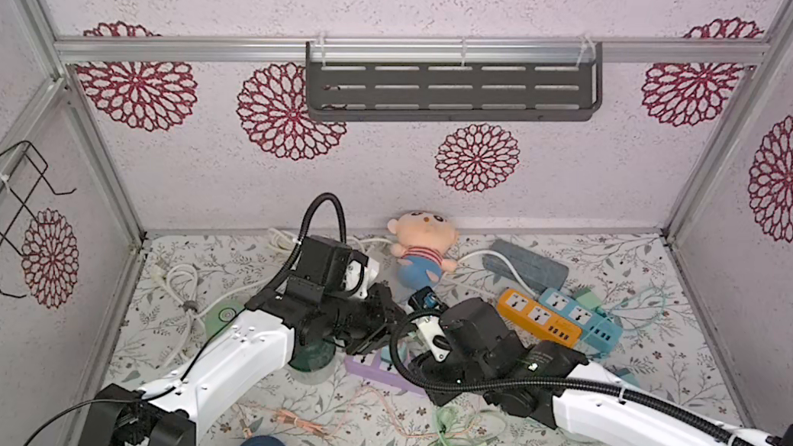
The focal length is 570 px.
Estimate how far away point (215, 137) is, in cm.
109.6
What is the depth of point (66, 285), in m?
1.024
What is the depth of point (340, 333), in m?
0.752
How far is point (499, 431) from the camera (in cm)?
94.5
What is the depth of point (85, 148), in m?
1.063
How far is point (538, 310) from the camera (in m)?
1.073
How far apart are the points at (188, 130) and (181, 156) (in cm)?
6.6
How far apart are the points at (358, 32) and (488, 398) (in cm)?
65.1
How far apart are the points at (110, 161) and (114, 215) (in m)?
0.129
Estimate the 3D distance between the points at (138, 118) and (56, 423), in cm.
76.8
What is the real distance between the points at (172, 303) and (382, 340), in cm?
53.6
